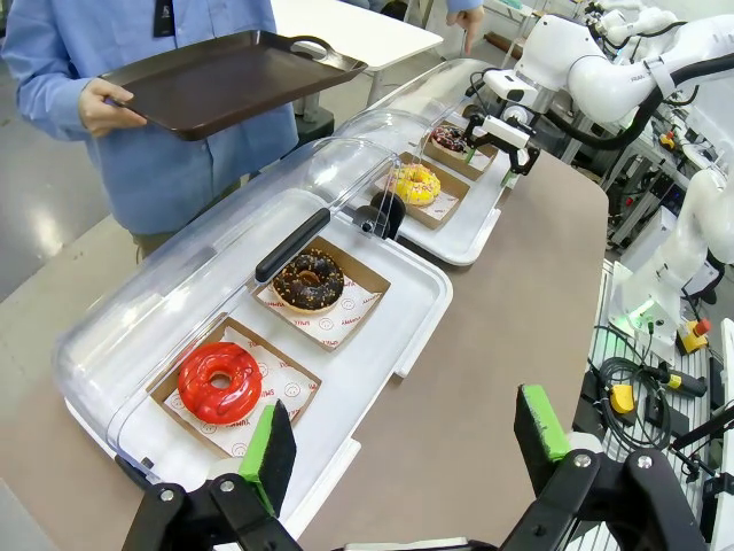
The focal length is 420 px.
the brown table at pixel <505, 299> range from camera (centimeters): 62.0
the spot at pixel <525, 273> range from camera (centimeters): 66.6
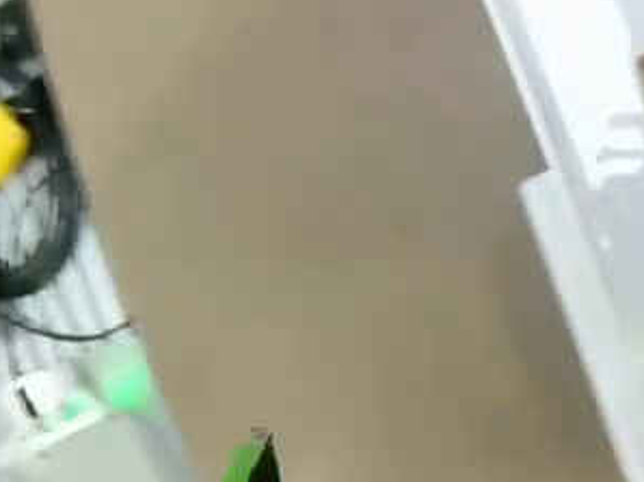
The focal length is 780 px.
the spot at pixel <336, 122> range from camera (centimeters): 38.3
the spot at pixel <126, 277> range from camera (centimeters): 44.7
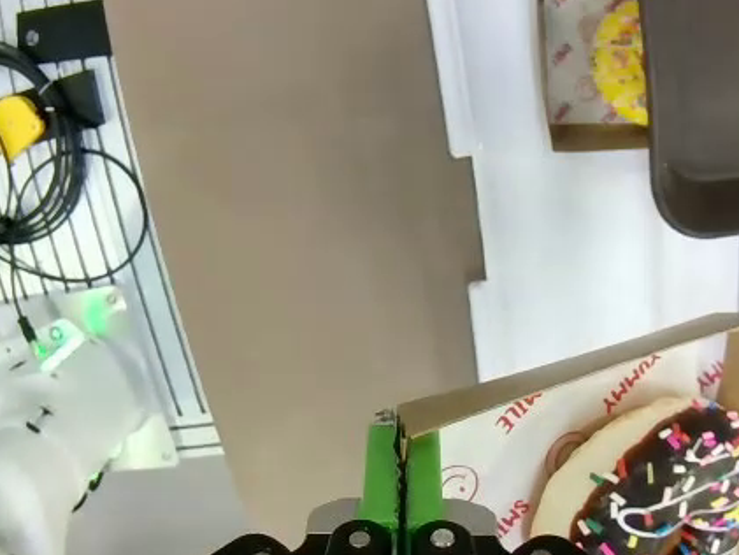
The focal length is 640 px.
the spot at pixel <230, 102> range from camera (centimeters): 45.9
the spot at pixel <676, 545> range from camera (centimeters): 16.9
